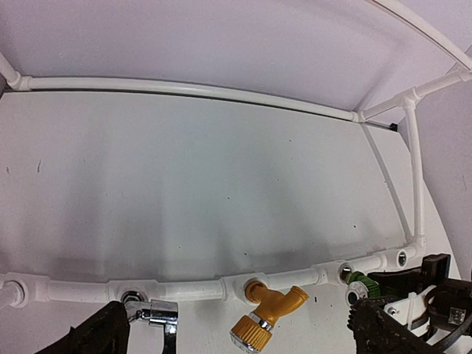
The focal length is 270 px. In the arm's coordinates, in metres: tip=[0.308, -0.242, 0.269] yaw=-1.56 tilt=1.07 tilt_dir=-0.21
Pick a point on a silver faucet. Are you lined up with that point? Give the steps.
Silver faucet: pixel (159, 312)
Where the gripper would land if it went straight down: (177, 328)
Error right in the image ≈ -0.020 m
Error up in the image ≈ 0.014 m
Image right, in the arm's axes = (cos(yaw), sin(yaw)) = (cos(-1.56), sin(-1.56)) = (0.011, -1.000)
Image up, in the arm's axes = (-sin(yaw), cos(yaw)) = (1.000, 0.011)
Move = error right × image right + error up × image up = -0.020 × (0.011, -1.000) + 0.014 × (1.000, 0.011) = (0.014, 0.020) m
Target = tip + move = (0.308, -0.242) + (0.014, 0.020) = (0.322, -0.222) m
Distance to move = √(0.014² + 0.020²) = 0.024 m
Lined up (within 0.02 m)? 0.024 ≥ 0.02, so no
